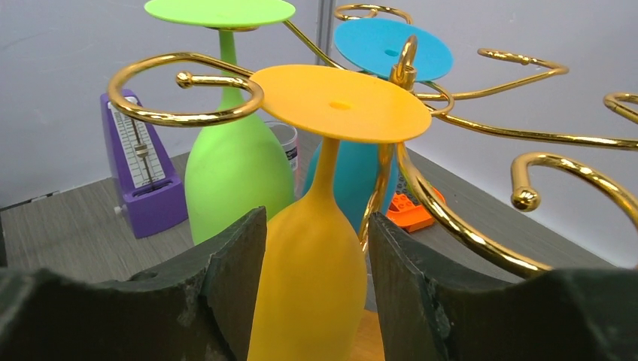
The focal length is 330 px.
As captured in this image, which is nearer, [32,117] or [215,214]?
[215,214]

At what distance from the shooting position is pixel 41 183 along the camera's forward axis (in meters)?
0.590

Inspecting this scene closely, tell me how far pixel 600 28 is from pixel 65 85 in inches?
32.36

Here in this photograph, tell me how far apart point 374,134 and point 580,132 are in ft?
1.810

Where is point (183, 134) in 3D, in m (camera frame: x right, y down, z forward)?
(-0.307, -0.105, 0.722)

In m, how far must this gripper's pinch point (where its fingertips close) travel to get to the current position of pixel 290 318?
0.049

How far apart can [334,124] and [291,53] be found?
2.447 feet

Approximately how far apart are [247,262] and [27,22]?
0.603 meters

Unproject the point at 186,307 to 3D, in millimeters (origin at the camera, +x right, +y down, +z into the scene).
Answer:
(-26, 25, 63)

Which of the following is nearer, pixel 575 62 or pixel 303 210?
pixel 303 210

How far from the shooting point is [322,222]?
5.81 inches

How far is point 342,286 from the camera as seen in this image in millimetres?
153

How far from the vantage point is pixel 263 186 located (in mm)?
202

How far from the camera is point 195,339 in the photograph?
0.224 feet

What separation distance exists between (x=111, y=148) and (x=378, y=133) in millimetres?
436

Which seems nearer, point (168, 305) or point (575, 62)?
point (168, 305)

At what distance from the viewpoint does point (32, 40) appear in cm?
48.7

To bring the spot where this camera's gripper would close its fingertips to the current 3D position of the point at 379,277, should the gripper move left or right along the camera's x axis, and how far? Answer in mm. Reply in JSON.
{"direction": "right", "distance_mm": 24}

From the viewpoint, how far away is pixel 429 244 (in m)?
0.516

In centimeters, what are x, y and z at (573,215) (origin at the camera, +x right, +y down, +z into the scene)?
(43.3, 5.8, 55.1)

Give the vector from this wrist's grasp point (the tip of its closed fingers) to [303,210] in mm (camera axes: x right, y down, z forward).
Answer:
(-5, -3, 0)

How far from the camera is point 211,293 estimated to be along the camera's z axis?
7.6 centimetres

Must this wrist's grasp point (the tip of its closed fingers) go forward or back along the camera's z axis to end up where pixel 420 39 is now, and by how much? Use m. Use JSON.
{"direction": "forward", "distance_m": 0.055}

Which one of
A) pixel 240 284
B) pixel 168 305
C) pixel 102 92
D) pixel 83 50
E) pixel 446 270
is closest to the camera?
pixel 168 305

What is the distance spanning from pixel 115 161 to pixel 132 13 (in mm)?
286

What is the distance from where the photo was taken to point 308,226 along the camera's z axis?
14.7 centimetres

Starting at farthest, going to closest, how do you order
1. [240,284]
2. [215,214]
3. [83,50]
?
[83,50] → [215,214] → [240,284]
